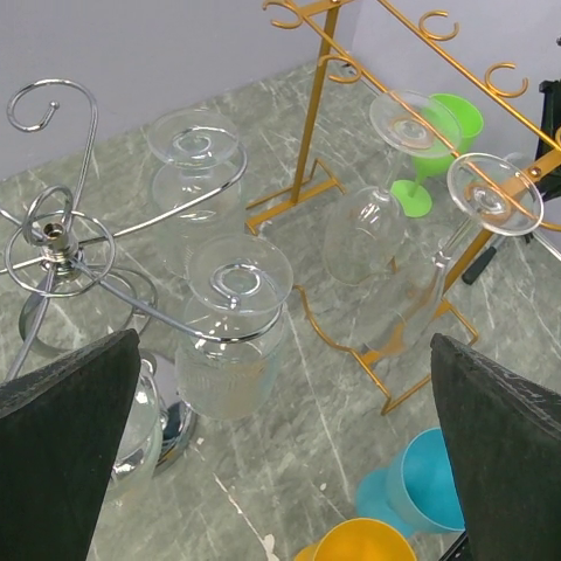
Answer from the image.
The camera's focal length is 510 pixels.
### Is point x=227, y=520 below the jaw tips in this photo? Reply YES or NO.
YES.

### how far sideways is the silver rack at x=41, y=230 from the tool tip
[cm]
13 cm left.

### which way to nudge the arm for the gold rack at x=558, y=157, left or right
Hmm, right.

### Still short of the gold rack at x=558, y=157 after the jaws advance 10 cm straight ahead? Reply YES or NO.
YES

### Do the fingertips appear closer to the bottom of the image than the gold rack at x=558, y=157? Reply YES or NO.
YES.

